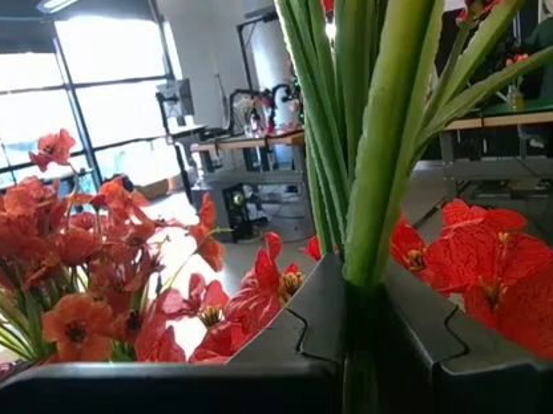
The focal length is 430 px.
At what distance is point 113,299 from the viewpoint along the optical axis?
0.870ft

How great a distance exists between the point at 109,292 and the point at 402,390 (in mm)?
229

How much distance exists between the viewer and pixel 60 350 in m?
0.26

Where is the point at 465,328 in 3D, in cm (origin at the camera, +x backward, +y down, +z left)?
(-6.5, 1.9, -3.0)

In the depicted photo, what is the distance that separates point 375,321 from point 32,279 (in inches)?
8.94

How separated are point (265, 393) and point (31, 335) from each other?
0.27m

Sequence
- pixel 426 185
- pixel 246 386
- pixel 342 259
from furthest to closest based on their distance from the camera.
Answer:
pixel 426 185 → pixel 342 259 → pixel 246 386

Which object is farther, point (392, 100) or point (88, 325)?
point (88, 325)

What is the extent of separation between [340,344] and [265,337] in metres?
0.01

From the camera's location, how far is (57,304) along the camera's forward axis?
259 millimetres

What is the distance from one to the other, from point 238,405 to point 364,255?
2.16 inches

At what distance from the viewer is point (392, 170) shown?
8.3cm

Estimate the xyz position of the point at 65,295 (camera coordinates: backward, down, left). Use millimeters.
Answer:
(-264, 51, 121)

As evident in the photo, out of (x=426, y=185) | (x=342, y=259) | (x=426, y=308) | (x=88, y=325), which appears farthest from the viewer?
(x=426, y=185)

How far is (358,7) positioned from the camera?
9.2cm

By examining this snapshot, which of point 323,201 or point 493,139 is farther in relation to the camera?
point 493,139

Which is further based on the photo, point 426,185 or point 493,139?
point 426,185

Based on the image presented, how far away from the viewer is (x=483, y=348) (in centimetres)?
5.9

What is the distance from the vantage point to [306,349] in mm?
62

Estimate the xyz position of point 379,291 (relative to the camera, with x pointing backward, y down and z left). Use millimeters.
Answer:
(-85, 17, -21)

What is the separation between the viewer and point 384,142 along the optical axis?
0.08m

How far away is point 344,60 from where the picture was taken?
0.312 ft
